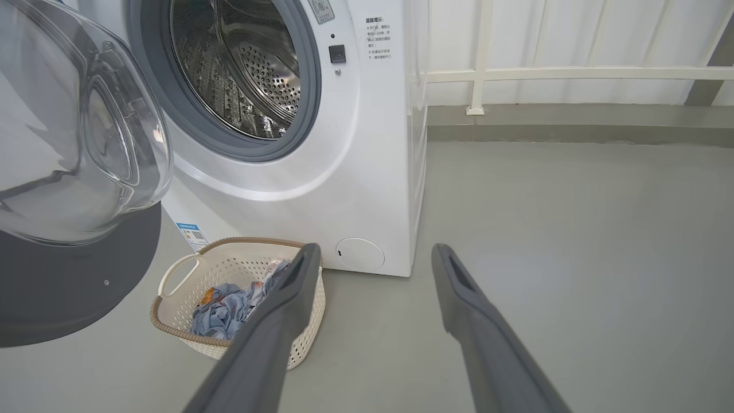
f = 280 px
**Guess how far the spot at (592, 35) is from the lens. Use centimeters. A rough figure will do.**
94

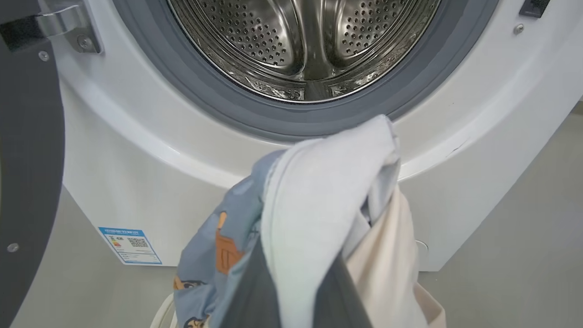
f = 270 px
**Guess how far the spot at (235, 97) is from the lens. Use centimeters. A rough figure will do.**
29

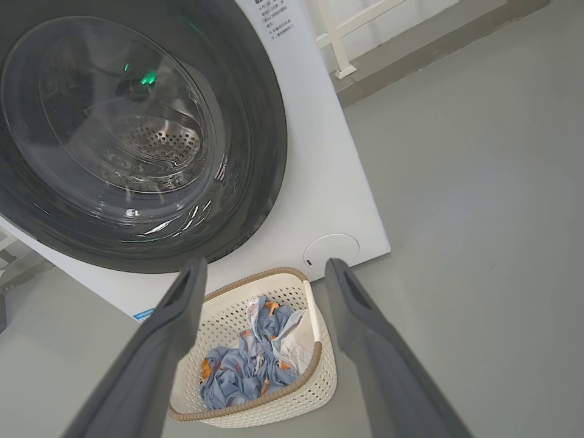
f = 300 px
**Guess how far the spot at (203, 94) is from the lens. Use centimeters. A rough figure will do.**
37

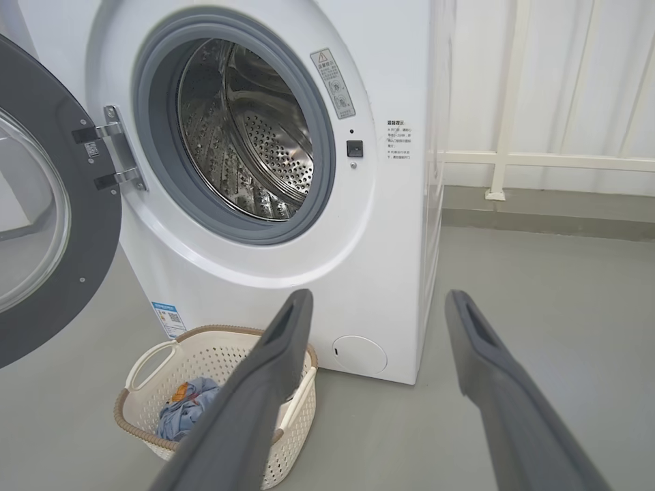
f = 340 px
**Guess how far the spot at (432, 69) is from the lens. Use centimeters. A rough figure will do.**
35

